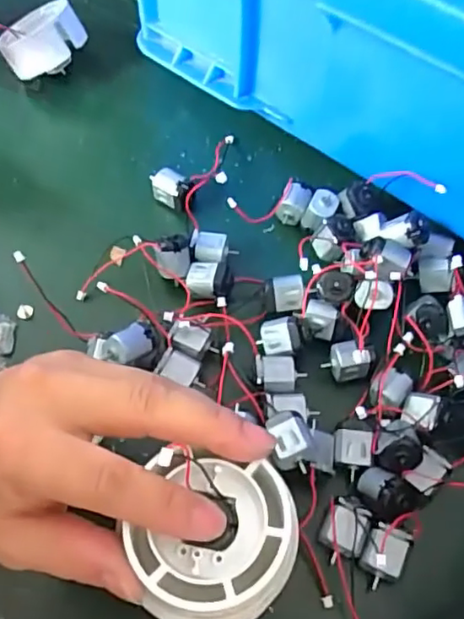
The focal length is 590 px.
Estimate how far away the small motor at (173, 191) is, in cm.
35.4
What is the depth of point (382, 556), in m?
0.252
